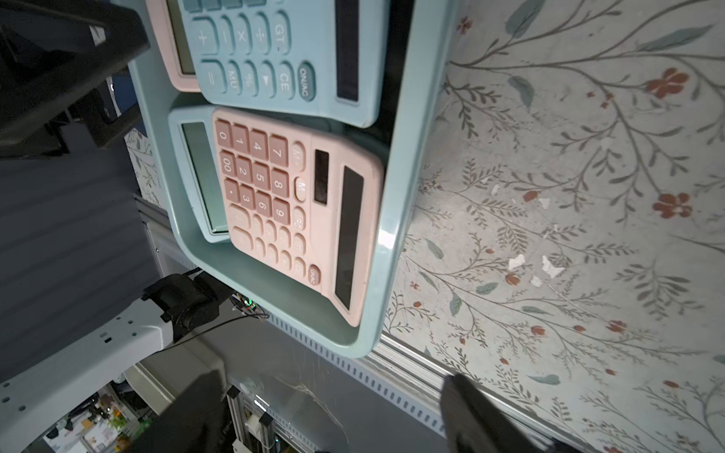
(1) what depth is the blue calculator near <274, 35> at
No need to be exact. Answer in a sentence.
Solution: It's about 0.16 m away.
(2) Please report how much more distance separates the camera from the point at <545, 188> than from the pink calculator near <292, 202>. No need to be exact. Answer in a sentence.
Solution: My estimate is 0.04 m.
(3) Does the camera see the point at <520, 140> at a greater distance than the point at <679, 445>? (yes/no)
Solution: No.
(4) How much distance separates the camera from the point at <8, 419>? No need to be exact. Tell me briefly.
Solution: Estimated at 0.26 m.
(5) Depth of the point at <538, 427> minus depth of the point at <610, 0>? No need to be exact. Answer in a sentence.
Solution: It's 0.17 m farther away.
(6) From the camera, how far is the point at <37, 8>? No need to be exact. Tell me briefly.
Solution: About 0.11 m.
